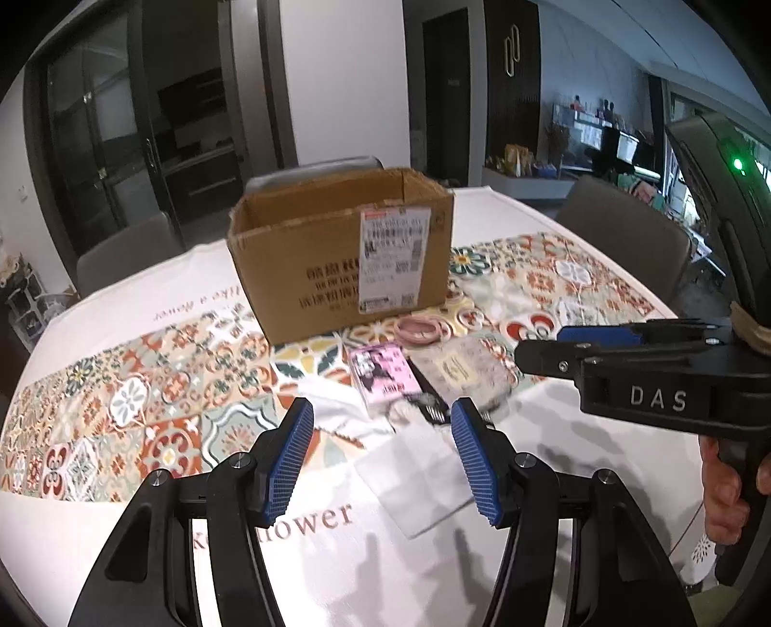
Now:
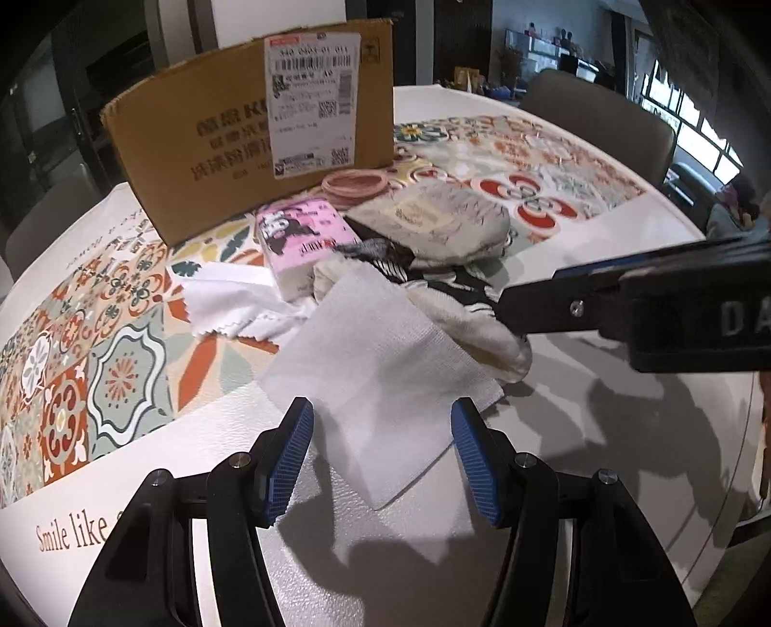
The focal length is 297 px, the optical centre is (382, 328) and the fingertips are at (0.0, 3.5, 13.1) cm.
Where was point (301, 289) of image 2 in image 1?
[380, 412]
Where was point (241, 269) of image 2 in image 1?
[337, 387]
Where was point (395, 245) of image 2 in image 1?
[440, 402]
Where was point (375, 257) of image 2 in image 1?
[428, 405]
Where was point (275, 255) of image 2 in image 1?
[366, 390]
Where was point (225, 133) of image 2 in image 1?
[327, 280]
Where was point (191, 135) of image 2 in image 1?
[301, 276]
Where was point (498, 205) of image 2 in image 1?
[506, 371]
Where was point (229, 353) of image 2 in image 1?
[329, 443]
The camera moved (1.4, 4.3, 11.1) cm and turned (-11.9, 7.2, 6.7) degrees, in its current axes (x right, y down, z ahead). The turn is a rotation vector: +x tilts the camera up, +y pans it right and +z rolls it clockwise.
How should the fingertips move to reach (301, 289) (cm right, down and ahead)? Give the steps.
In image 1: (380, 412)
Lens distortion: too large to triangulate
Estimated depth ≈ 15.6 cm
Right of the camera ≈ -4.4 cm
Down from the camera ≈ -2.1 cm
Offset = (right, down, depth) - fingertips = (-4.4, -2.1, 15.6) - (0.0, 3.5, 13.1) = (-4.4, -5.6, 2.5) cm
Would the fingertips close on that exact spot? no
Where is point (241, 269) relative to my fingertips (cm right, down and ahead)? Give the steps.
In image 1: (337, 387)
Lens distortion: too large to triangulate
Estimated depth ≈ 17.6 cm
Right of the camera ≈ -9.2 cm
Down from the camera ≈ -3.8 cm
Offset = (right, down, depth) - fingertips = (-9.2, -3.8, 17.6) - (0.0, 3.5, 13.1) = (-9.2, -7.3, 4.5) cm
Would the fingertips close on that exact spot? no
